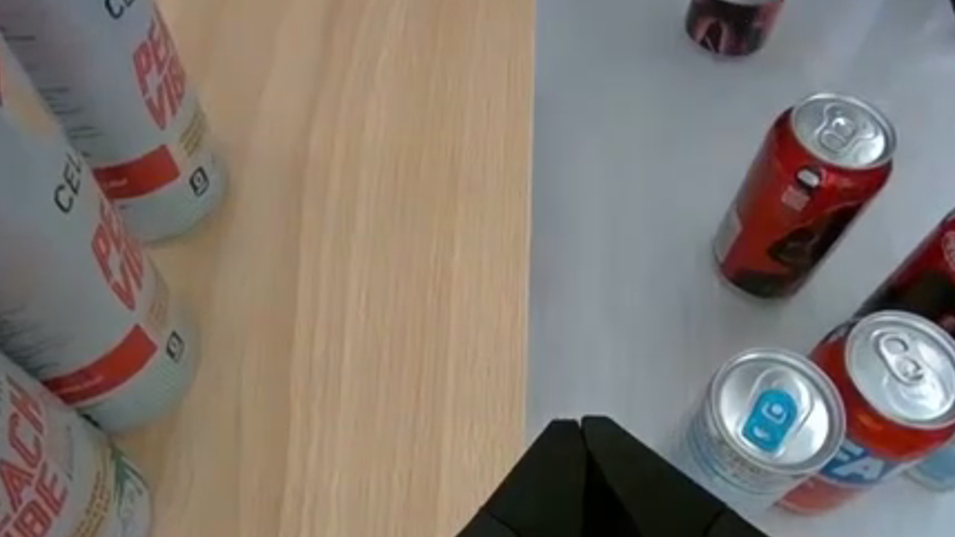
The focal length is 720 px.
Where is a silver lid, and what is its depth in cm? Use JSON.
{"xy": [907, 362], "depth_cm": 30.3}
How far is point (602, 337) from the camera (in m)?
0.439
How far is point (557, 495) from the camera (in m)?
0.077
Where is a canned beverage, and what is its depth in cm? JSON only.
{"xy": [822, 166], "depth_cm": 35.7}
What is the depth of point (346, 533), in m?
0.227
